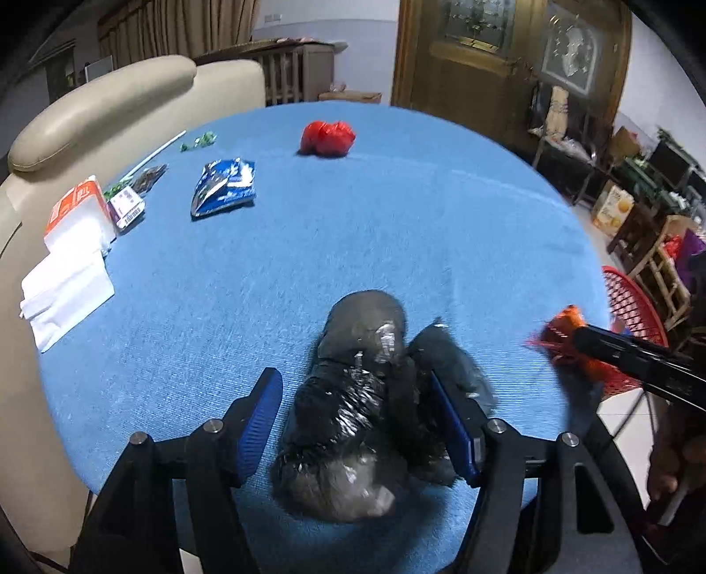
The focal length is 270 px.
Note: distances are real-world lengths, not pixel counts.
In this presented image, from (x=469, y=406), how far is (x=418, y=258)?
153 millimetres

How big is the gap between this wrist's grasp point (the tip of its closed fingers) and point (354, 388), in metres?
0.026

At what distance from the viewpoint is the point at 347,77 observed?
1845 millimetres

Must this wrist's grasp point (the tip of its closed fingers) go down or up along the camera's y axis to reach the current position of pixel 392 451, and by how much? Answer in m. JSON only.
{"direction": "down", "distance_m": 0.025}

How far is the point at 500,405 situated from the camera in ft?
0.468

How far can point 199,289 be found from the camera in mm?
188

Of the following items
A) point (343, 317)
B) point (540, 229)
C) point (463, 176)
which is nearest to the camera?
point (343, 317)

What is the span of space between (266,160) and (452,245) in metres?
0.275

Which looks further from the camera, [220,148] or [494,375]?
[220,148]

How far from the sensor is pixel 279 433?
130mm

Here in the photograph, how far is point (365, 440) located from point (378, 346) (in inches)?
1.62

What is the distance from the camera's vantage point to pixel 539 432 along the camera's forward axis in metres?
0.129

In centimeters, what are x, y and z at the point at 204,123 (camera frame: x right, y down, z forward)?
(-40.8, -49.8, 54.4)

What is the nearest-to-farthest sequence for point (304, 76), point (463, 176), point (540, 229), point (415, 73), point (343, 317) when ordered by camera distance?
point (343, 317)
point (540, 229)
point (463, 176)
point (304, 76)
point (415, 73)

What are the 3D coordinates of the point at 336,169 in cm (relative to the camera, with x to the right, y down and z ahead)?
(-1.9, -16.8, 31.0)

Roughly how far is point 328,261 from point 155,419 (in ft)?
0.560

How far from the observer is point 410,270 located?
0.683 feet

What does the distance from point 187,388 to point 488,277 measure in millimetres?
240

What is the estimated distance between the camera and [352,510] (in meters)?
0.077

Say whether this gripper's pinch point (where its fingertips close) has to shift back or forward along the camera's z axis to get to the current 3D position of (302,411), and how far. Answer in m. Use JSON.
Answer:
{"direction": "back", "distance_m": 0.028}

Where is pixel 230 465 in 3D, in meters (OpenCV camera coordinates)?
(-0.035, 0.046, 0.062)

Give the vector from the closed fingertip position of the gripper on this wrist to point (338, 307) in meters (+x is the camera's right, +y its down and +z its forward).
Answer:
(-0.007, -0.033, 0.007)

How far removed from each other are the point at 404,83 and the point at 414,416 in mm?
2661

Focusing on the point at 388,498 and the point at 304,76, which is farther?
the point at 304,76

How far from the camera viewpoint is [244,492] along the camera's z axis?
0.108 meters

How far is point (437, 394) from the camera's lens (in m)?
0.097

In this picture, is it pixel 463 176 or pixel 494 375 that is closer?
pixel 494 375
